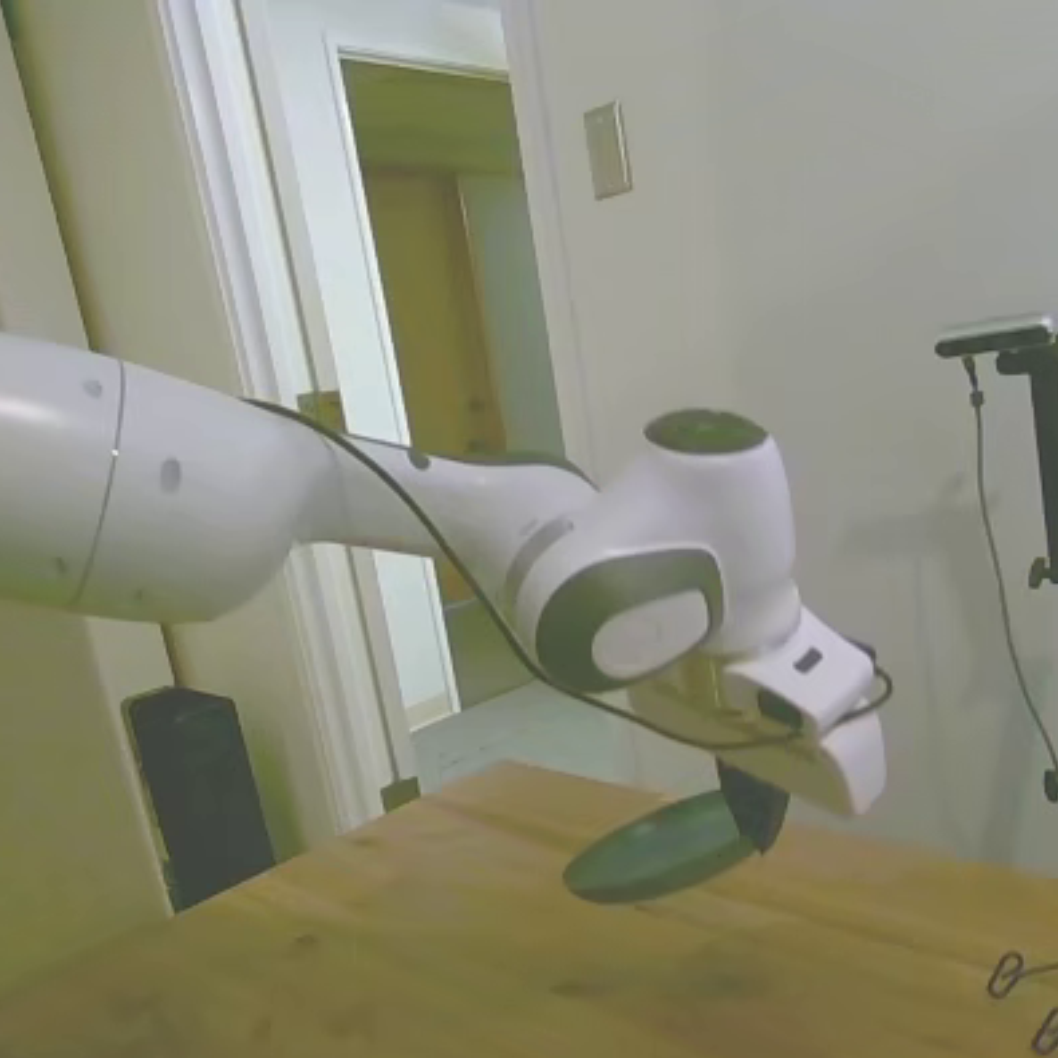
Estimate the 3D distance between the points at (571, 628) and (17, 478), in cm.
25.5
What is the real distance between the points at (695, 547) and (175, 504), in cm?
25.9
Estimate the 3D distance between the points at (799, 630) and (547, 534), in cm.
17.2
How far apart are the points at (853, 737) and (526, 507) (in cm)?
23.7
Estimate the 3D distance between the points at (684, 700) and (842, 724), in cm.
12.8
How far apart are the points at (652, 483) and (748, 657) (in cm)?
12.9
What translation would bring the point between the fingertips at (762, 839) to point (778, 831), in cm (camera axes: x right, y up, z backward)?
1.1, 0.7, 0.8
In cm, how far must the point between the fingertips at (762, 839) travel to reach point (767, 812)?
5.3
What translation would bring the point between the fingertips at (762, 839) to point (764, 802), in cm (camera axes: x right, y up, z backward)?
-0.3, 3.6, 5.2
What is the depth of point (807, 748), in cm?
66.0
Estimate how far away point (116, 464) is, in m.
0.409
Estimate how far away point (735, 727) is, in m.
0.697
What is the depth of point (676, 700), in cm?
72.8
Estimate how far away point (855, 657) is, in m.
0.639
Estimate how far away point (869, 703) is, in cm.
64.7
